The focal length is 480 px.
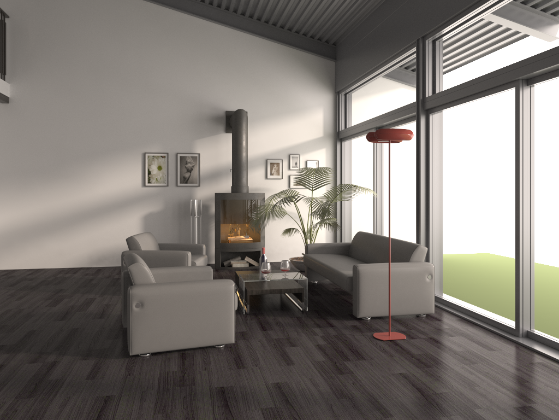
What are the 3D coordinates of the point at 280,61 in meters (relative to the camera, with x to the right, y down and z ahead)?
(0.01, -2.33, 8.70)

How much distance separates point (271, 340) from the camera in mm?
4114

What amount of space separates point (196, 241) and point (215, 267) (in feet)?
1.78

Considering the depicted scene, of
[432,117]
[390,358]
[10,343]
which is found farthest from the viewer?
[432,117]

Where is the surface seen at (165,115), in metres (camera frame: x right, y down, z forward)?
(-1.97, -1.31, 8.31)

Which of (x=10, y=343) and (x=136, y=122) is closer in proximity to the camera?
(x=10, y=343)

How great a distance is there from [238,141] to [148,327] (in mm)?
4626

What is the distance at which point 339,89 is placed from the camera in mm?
8621

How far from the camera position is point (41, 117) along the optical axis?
7930mm

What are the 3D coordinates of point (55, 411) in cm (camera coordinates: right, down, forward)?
(-129, 127, 278)

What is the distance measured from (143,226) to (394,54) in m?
4.90

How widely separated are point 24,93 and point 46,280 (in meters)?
3.14

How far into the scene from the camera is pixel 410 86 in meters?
9.19

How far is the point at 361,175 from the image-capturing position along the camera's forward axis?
354 inches

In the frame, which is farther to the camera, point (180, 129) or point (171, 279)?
point (180, 129)

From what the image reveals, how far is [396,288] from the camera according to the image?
478cm

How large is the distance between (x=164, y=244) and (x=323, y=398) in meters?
4.15

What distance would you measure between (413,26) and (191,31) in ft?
13.5

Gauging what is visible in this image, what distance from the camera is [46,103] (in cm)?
795

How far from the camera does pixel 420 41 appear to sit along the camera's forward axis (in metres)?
5.70

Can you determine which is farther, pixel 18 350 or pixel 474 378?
pixel 18 350

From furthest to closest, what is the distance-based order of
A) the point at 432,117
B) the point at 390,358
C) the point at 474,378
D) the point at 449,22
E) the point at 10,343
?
the point at 432,117 → the point at 449,22 → the point at 10,343 → the point at 390,358 → the point at 474,378

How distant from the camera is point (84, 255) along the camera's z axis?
806 cm
